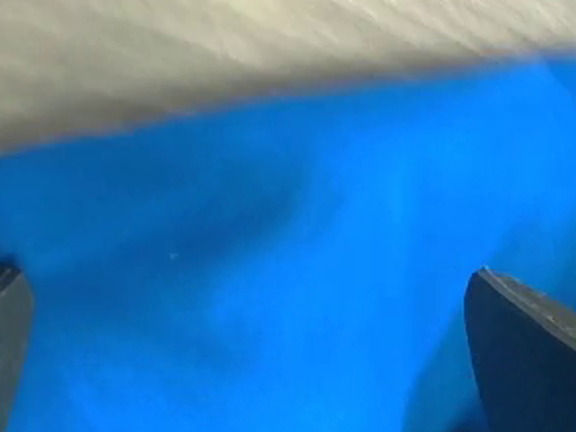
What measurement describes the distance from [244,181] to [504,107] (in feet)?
0.343

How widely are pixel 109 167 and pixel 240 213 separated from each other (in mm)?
35

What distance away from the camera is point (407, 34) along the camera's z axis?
0.222 m

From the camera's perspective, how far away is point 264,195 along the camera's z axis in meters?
0.180

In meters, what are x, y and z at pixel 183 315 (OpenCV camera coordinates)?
(-0.023, 0.022, 0.172)

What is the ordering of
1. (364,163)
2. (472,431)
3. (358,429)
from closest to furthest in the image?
(364,163) < (358,429) < (472,431)

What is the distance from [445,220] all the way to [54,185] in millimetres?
125

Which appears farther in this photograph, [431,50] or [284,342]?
[431,50]

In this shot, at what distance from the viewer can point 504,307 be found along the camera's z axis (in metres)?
0.129

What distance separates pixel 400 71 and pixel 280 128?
58 millimetres

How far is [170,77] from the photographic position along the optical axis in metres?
0.170

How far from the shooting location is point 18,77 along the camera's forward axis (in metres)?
0.147

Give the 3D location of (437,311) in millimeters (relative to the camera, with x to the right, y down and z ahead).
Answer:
(46, 29, 240)

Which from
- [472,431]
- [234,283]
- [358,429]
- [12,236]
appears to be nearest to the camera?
[12,236]

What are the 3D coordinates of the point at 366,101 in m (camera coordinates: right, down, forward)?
(0.020, -0.030, 0.203)

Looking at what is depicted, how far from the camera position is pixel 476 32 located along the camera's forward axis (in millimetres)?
245

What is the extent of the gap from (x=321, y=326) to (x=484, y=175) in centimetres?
7.7

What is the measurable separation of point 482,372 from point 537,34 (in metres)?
0.166

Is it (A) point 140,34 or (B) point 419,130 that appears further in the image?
(B) point 419,130

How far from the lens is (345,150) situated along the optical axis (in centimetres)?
19.4

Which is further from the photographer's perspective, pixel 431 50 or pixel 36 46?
pixel 431 50

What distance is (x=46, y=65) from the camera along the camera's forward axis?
0.150 meters

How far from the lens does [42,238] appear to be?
0.148m
